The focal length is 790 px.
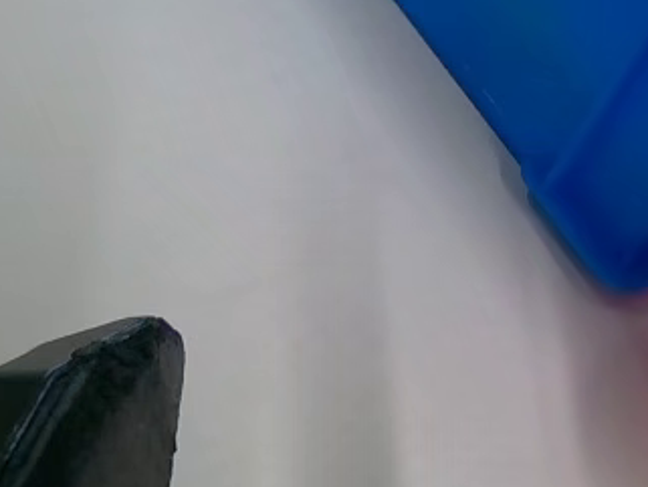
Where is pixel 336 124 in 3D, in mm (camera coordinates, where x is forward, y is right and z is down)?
(220, 4, -33)

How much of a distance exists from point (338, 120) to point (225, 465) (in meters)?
0.10

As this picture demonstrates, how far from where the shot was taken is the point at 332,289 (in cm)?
19.2

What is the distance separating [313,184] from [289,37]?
53mm

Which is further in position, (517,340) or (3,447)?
(517,340)

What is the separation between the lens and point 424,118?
0.23 meters

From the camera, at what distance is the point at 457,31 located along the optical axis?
226 millimetres

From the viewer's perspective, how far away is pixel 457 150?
0.730ft

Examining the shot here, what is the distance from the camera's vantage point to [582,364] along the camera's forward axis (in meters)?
0.19

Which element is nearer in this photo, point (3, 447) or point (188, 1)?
point (3, 447)

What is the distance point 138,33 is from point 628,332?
15.5 cm

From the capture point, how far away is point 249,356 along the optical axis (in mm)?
179

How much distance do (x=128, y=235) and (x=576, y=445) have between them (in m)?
0.12

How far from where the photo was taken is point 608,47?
0.17 metres

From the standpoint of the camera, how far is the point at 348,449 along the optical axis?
0.562ft

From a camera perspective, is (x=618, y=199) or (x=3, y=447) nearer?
(x=3, y=447)

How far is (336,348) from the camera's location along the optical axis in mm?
184

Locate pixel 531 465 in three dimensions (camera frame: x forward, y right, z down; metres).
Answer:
(0.177, 0.047, 0.050)

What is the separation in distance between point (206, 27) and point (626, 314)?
14.1 centimetres

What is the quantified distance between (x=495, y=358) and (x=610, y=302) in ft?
0.13

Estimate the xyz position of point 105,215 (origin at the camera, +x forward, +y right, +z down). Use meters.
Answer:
(0.192, -0.051, -0.007)
